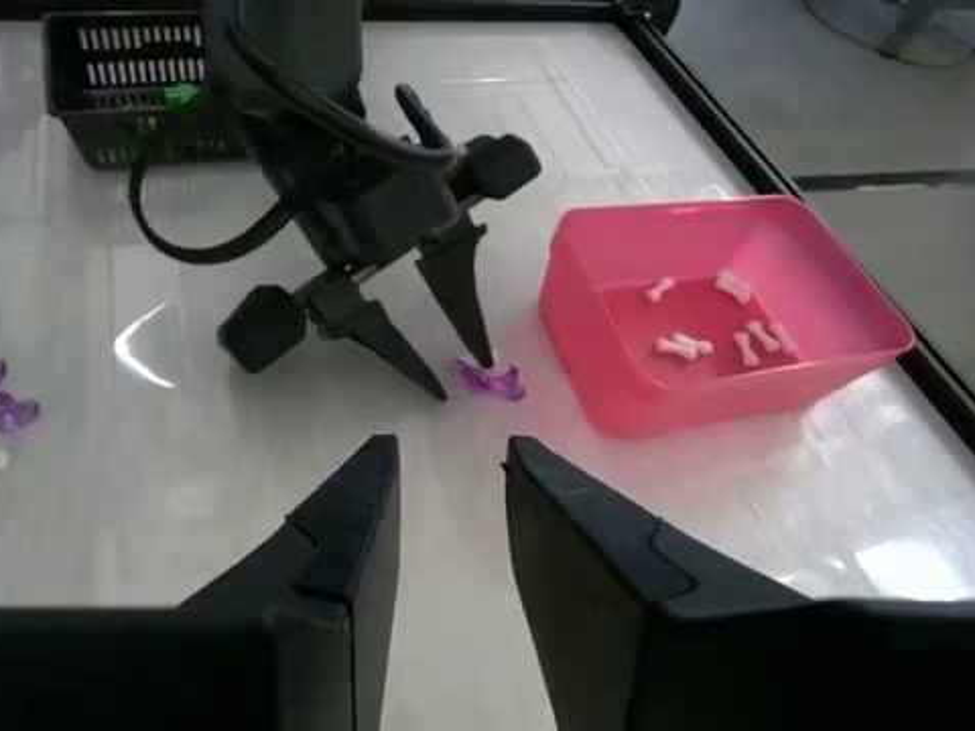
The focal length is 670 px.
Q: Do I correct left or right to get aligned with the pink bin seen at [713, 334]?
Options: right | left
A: right
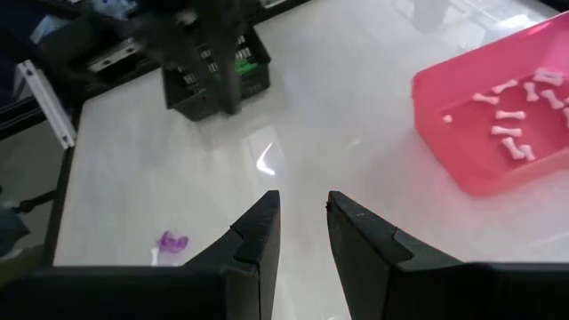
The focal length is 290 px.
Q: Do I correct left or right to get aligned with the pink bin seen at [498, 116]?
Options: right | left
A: right
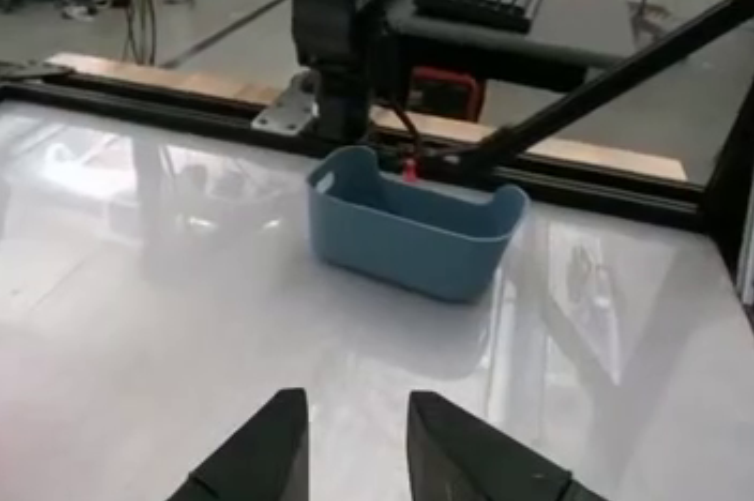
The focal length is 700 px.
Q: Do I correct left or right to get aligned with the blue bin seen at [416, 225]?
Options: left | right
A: right
